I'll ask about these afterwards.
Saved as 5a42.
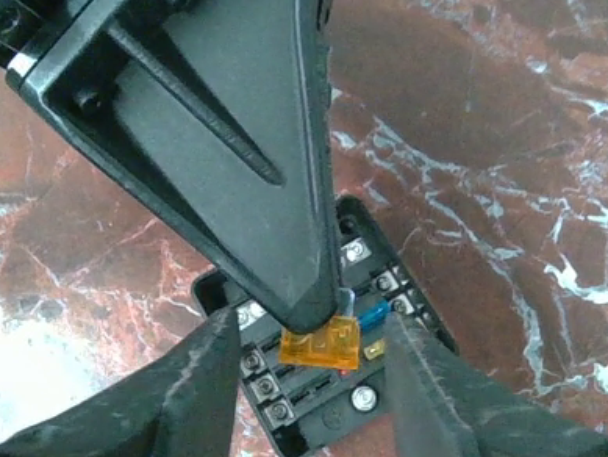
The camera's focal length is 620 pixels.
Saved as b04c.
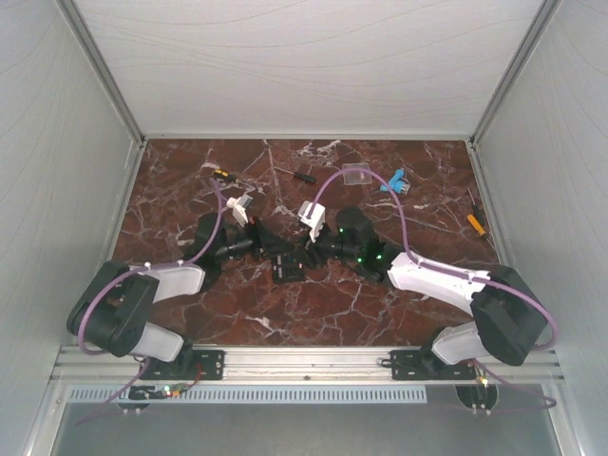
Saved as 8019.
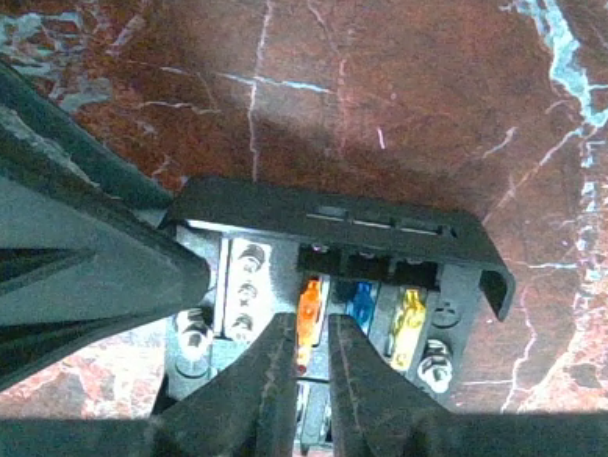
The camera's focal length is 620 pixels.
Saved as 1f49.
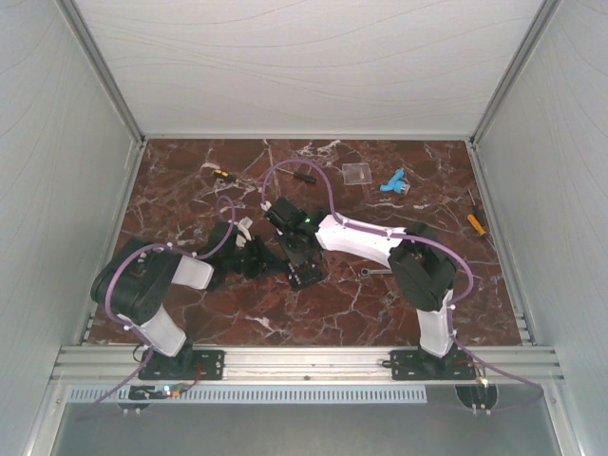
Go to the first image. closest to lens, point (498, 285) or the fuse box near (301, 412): the fuse box near (301, 412)
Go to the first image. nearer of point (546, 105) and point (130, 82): point (130, 82)
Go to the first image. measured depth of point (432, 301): 28.8 centimeters
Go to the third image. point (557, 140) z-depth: 16.3 centimeters
